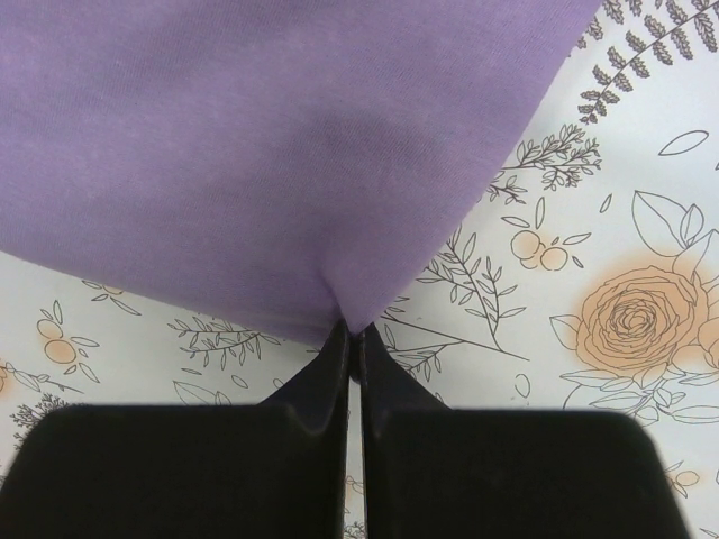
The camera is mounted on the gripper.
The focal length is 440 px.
### The spot at pixel <75, 131> and the spot at pixel <553, 289>: distance?
[1] 3.0 in
[2] 6.0 in
2

### The spot at pixel <578, 91> and the spot at pixel <196, 164>: distance?
[1] 2.3 in
[2] 4.3 in
2

### The spot at pixel <420, 54> and the spot at pixel <630, 501>: distance?
[1] 1.5 in
[2] 7.3 in
[3] 4.4 in
[4] 2.6 in
3

### Is the spot at pixel <578, 91> more in the foreground than the spot at pixel <630, 501>?
[1] No
[2] Yes
1

### Distance of the spot at pixel <478, 113> from the lens?
[1] 3.3 in
[2] 4.7 in
2

### Estimate the camera's range to the spot at pixel <75, 131>.
[1] 3.2 in
[2] 4.9 in
[3] 7.8 in
[4] 12.2 in
2

### Say the depth of the spot at pixel <196, 164>.
[1] 10.9 in
[2] 2.3 in
[3] 5.0 in
[4] 1.1 in
3

### How far back from the lens is the spot at pixel <553, 289>?
[1] 5.6 in
[2] 3.4 in
1

